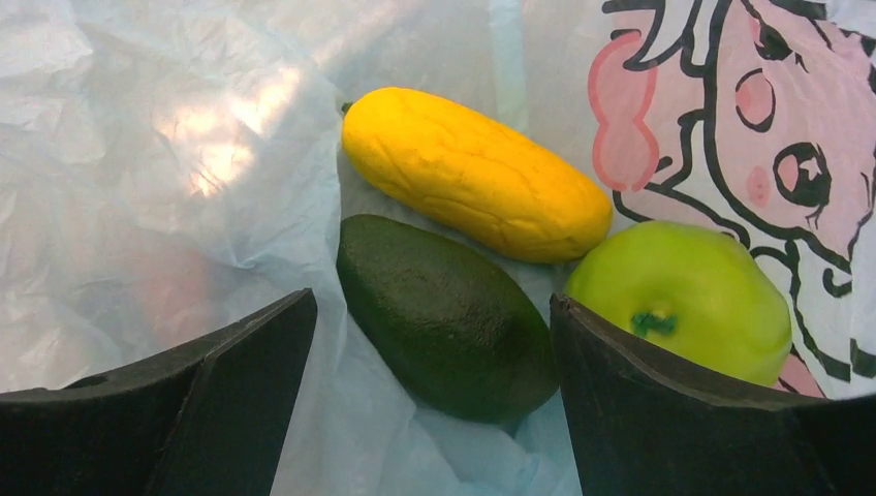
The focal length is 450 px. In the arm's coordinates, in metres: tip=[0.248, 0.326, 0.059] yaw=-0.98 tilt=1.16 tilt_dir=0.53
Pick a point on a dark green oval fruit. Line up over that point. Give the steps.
Dark green oval fruit: at (444, 321)
Spot straight below the gripper: (427, 303)
Gap right in the image ≈ 0.006 m
Gap up in the image ≈ -0.005 m
Image right, in the arm's axes = (cos(yaw), sin(yaw)) = (cos(-0.98), sin(-0.98)) = (0.557, -0.830)
Image up, in the arm's axes = (-sin(yaw), cos(yaw)) = (0.830, 0.557)
Move = gap right × image right + gap up × image up = 0.006 × (0.557, -0.830) + (-0.005) × (0.830, 0.557) = (-0.001, -0.008) m
New position = tip + move = (0.248, 0.326) + (-0.001, -0.008) = (0.247, 0.318) m
Length of the move = √((-0.001)² + (-0.008)²) = 0.008 m
Lined up to begin with (within 0.02 m)? 0.008 < 0.02, so yes
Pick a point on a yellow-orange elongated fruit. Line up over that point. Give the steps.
Yellow-orange elongated fruit: at (476, 171)
Spot straight below the gripper: (427, 303)
Gap right in the image ≈ 0.018 m
Gap up in the image ≈ 0.050 m
Image right, in the arm's axes = (cos(yaw), sin(yaw)) = (cos(-0.98), sin(-0.98)) = (0.557, -0.830)
Image up, in the arm's axes = (-sin(yaw), cos(yaw)) = (0.830, 0.557)
Move = gap right × image right + gap up × image up = 0.018 × (0.557, -0.830) + 0.050 × (0.830, 0.557) = (0.052, 0.013) m
New position = tip + move = (0.248, 0.326) + (0.052, 0.013) = (0.300, 0.339) m
Length of the move = √(0.052² + 0.013²) = 0.054 m
Lined up to begin with (within 0.02 m)? 0.054 ≥ 0.02, so no
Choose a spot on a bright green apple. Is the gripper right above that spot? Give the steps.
Bright green apple: at (682, 300)
Spot straight below the gripper: (427, 303)
Gap right in the image ≈ 0.082 m
Gap up in the image ≈ 0.000 m
Image right, in the arm's axes = (cos(yaw), sin(yaw)) = (cos(-0.98), sin(-0.98)) = (0.557, -0.830)
Image up, in the arm's axes = (-sin(yaw), cos(yaw)) = (0.830, 0.557)
Move = gap right × image right + gap up × image up = 0.082 × (0.557, -0.830) + 0.000 × (0.830, 0.557) = (0.046, -0.068) m
New position = tip + move = (0.248, 0.326) + (0.046, -0.068) = (0.294, 0.258) m
Length of the move = √(0.046² + (-0.068)²) = 0.082 m
Lined up (within 0.02 m)? 0.082 ≥ 0.02, so no
